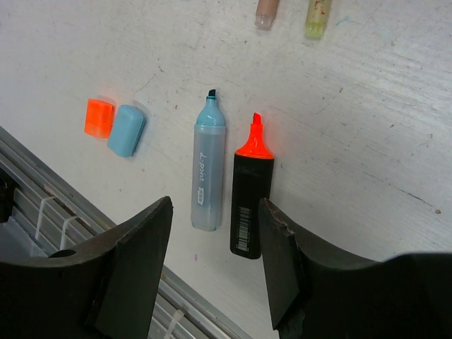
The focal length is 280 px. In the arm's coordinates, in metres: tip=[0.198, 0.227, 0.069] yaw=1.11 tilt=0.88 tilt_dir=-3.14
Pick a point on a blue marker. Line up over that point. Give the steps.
Blue marker: at (209, 126)
Spot straight below the gripper: (245, 191)
Error right in the picture: about -0.028 m
Error up in the picture: about 0.043 m
Picture right, in the arm's axes = (cos(yaw), sin(yaw)) = (cos(1.11), sin(1.11)) = (0.445, 0.896)
Picture up, in the arm's axes = (-sin(yaw), cos(yaw)) = (-0.896, 0.445)
Move = error right * picture right + error up * picture up = -0.028 * (0.445, 0.896) + 0.043 * (-0.896, 0.445) = (-0.051, -0.006) m
Target = tip + move = (0.198, 0.227) + (-0.051, -0.006) = (0.147, 0.221) m
Length of the move = sqrt((-0.051)^2 + (-0.006)^2) = 0.051 m
Lined up to begin with (within 0.02 m)? 0.051 >= 0.02, so no
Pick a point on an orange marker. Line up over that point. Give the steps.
Orange marker: at (253, 160)
Spot straight below the gripper: (245, 191)
Error right in the picture: about 0.005 m
Error up in the picture: about 0.021 m
Picture right, in the arm's axes = (cos(yaw), sin(yaw)) = (cos(1.11), sin(1.11)) = (0.445, 0.896)
Picture up, in the arm's axes = (-sin(yaw), cos(yaw)) = (-0.896, 0.445)
Move = error right * picture right + error up * picture up = 0.005 * (0.445, 0.896) + 0.021 * (-0.896, 0.445) = (-0.017, 0.014) m
Target = tip + move = (0.198, 0.227) + (-0.017, 0.014) = (0.181, 0.241) m
Length of the move = sqrt((-0.017)^2 + 0.014^2) = 0.022 m
Lined up to begin with (within 0.02 m)? 0.022 >= 0.02, so no
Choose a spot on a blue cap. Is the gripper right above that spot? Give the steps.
Blue cap: at (129, 120)
Spot straight below the gripper: (245, 191)
Error right in the picture: about -0.100 m
Error up in the picture: about 0.049 m
Picture right, in the arm's axes = (cos(yaw), sin(yaw)) = (cos(1.11), sin(1.11)) = (0.445, 0.896)
Picture up, in the arm's axes = (-sin(yaw), cos(yaw)) = (-0.896, 0.445)
Move = error right * picture right + error up * picture up = -0.100 * (0.445, 0.896) + 0.049 * (-0.896, 0.445) = (-0.088, -0.068) m
Target = tip + move = (0.198, 0.227) + (-0.088, -0.068) = (0.110, 0.159) m
Length of the move = sqrt((-0.088)^2 + (-0.068)^2) = 0.111 m
Lined up (within 0.02 m)? 0.111 >= 0.02, so no
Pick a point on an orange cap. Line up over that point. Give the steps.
Orange cap: at (99, 111)
Spot straight below the gripper: (245, 191)
Error right in the picture: about -0.143 m
Error up in the picture: about 0.059 m
Picture right, in the arm's axes = (cos(yaw), sin(yaw)) = (cos(1.11), sin(1.11)) = (0.445, 0.896)
Picture up, in the arm's axes = (-sin(yaw), cos(yaw)) = (-0.896, 0.445)
Move = error right * picture right + error up * picture up = -0.143 * (0.445, 0.896) + 0.059 * (-0.896, 0.445) = (-0.116, -0.102) m
Target = tip + move = (0.198, 0.227) + (-0.116, -0.102) = (0.082, 0.125) m
Length of the move = sqrt((-0.116)^2 + (-0.102)^2) = 0.154 m
Lined up to begin with (within 0.02 m)? 0.154 >= 0.02, so no
